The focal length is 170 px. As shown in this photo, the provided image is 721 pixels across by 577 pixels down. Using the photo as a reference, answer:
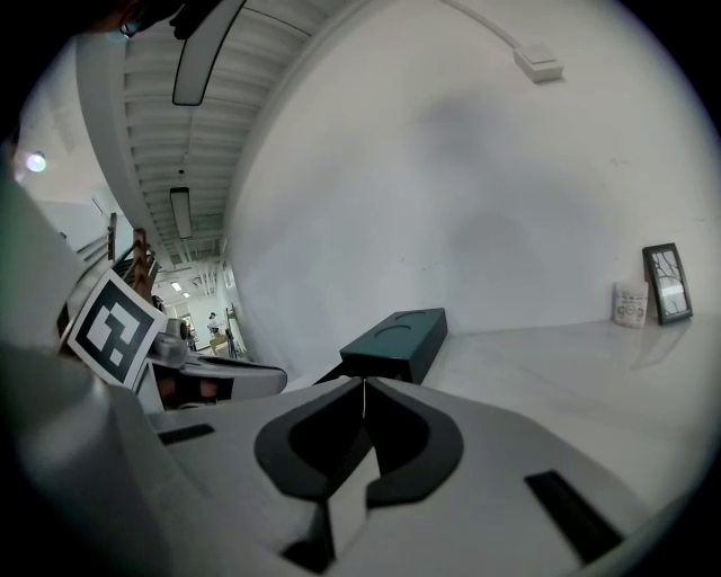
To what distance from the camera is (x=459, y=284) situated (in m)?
0.367

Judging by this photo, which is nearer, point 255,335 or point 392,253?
point 392,253

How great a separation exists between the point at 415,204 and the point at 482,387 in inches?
16.00

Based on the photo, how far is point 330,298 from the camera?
0.681 metres

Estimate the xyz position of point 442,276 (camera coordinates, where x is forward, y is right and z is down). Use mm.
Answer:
(389, 191, -36)

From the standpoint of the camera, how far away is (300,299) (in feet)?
2.776

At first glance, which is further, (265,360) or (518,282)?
(265,360)

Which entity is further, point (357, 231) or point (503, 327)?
point (357, 231)

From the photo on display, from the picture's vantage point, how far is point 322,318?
75.2cm

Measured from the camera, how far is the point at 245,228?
126.4 cm

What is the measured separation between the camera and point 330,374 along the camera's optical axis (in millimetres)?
280

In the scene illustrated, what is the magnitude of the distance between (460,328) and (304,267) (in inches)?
25.97

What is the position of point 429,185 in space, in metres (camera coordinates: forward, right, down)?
(0.350, 0.158, -0.251)

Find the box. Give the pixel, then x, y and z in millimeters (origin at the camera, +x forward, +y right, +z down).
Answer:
(398, 343), at (290, 62, 91)

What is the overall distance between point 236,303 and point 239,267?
3.024 ft

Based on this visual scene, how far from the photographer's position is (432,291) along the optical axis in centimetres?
41.4

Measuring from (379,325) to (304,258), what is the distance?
1.638 ft

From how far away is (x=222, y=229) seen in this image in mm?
2117
